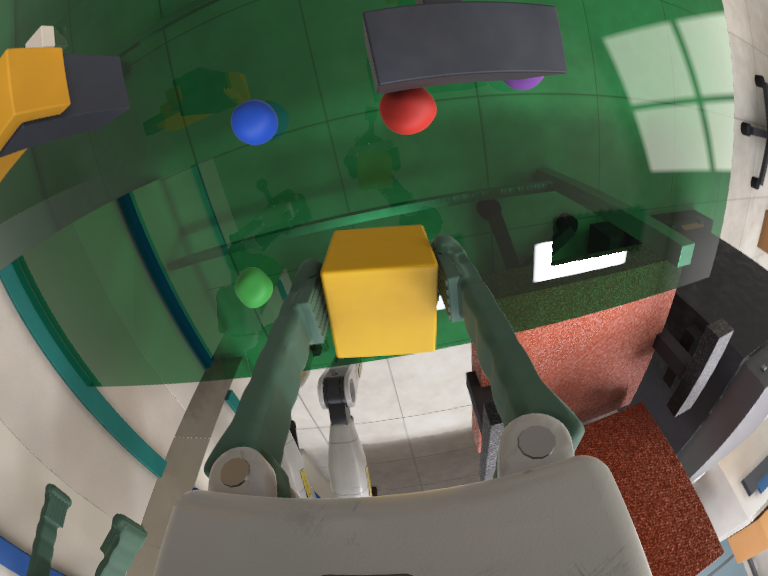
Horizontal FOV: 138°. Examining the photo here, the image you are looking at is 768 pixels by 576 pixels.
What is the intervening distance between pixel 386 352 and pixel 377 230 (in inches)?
2.78

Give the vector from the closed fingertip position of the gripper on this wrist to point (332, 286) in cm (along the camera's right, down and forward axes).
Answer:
(-2.2, 0.7, -2.8)

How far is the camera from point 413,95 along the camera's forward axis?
0.823 ft

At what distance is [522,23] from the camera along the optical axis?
15.1 cm

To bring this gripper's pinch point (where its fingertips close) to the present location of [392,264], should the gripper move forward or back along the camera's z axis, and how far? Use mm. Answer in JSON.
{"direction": "back", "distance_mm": 30}

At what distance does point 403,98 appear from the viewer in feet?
0.83

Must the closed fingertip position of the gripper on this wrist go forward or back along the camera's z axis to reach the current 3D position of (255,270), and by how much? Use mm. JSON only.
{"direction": "forward", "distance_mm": 191}

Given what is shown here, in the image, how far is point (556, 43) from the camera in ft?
0.51

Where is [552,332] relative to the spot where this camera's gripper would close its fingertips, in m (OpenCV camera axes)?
(0.384, 0.108, 0.475)

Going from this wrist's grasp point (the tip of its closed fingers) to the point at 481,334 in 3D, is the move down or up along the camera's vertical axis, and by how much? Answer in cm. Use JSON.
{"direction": "down", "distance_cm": 2.4}

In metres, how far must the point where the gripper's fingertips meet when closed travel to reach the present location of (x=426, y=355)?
1.32

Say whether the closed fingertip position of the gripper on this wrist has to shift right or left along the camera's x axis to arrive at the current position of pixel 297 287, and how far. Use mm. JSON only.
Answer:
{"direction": "left", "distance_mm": 42}

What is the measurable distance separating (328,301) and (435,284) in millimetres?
52

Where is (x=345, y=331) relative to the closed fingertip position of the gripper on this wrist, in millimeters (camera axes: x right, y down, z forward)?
(-18, 30, -14)

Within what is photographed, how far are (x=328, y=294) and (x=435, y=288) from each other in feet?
0.17

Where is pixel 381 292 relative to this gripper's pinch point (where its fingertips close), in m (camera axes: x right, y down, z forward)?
(0.001, 0.009, -0.025)

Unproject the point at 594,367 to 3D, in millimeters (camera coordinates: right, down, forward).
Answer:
(580, 219, 730)

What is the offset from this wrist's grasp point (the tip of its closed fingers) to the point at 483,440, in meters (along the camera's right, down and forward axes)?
(0.196, 0.305, 0.379)

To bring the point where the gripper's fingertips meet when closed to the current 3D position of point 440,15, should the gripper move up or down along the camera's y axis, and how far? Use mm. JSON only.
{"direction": "up", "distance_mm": 169}

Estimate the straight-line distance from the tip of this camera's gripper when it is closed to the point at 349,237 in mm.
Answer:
28
